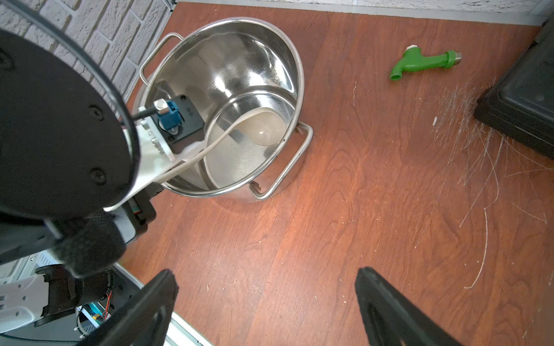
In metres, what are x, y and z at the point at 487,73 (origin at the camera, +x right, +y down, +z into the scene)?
(0.386, -0.158, 0.341)

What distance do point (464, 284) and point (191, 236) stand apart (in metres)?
0.475

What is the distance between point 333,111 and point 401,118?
0.401ft

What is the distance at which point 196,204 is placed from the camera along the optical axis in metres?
0.436

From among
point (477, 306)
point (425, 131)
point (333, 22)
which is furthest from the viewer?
point (333, 22)

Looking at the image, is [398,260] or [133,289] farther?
[133,289]

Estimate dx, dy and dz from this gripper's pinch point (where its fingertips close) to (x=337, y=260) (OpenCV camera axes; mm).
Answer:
(120, 95, 240)

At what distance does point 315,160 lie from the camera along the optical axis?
38.6 centimetres

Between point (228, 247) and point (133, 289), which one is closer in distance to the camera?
point (228, 247)

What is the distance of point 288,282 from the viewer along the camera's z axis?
349mm

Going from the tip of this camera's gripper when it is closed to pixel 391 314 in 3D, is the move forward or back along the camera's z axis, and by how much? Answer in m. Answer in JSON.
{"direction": "back", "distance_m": 0.024}

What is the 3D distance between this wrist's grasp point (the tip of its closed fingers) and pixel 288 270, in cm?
28.7

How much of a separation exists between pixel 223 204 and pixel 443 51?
51.7 centimetres

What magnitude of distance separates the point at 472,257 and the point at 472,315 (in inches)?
2.83

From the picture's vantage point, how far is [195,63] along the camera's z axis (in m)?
0.389

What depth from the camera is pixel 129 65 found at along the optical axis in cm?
62.9

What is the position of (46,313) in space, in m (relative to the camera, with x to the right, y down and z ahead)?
(-0.371, 0.225, 0.325)

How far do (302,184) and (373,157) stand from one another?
0.137 metres

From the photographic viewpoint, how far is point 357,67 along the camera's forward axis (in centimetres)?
41.0

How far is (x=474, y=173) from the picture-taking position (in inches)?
12.29

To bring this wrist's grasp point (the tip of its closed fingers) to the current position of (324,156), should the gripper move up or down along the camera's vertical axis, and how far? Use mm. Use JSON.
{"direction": "up", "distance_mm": 75}

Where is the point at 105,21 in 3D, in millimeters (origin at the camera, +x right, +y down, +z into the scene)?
(-456, -391, 546)

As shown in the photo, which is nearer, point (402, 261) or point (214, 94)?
point (402, 261)

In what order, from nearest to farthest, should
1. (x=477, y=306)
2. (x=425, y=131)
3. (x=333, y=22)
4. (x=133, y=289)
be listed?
(x=477, y=306) < (x=425, y=131) < (x=133, y=289) < (x=333, y=22)

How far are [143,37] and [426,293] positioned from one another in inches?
36.77

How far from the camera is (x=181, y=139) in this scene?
0.158 meters

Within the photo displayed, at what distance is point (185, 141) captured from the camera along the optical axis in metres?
0.162
